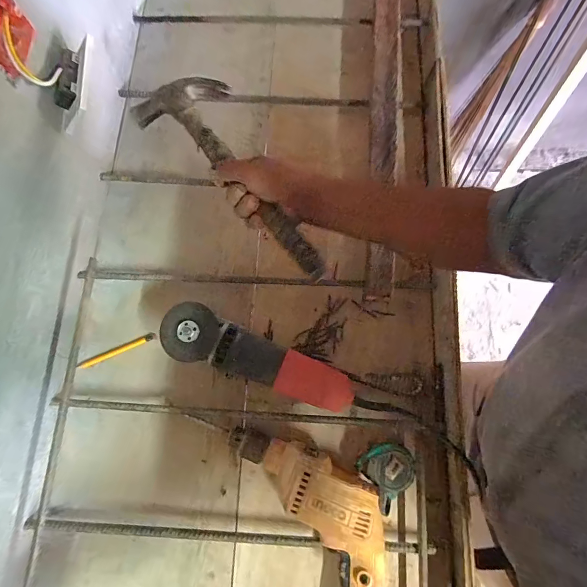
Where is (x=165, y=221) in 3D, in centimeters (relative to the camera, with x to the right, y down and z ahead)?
(-22.0, -12.4, 61.1)

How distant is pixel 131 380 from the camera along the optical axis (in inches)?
21.90

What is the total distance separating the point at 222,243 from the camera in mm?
609

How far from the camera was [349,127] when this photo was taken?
663 mm

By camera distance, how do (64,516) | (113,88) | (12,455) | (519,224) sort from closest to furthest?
(519,224), (12,455), (64,516), (113,88)

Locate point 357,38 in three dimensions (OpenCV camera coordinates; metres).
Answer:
(0.119, -0.478, 0.666)

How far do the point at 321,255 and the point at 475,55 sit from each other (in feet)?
3.896

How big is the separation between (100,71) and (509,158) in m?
1.501

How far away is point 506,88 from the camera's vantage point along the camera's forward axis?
119.8 centimetres

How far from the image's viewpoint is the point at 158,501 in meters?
0.516

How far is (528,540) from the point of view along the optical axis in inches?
10.96

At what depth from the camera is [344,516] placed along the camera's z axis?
1.503ft

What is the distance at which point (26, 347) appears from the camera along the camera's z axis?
1.527 ft

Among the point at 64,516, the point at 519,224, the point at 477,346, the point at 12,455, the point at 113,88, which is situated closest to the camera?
the point at 519,224

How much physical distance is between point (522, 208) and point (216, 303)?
0.433 metres

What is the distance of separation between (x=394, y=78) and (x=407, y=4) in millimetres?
317

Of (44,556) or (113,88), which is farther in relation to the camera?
(113,88)

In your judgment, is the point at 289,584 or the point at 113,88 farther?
the point at 113,88

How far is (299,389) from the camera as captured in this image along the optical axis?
508 mm

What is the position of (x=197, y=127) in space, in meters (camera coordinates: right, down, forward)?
(-0.124, -0.216, 0.462)

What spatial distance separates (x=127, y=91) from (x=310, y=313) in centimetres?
53.2

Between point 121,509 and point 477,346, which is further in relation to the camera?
point 477,346

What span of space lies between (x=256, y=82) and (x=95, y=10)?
0.297 m
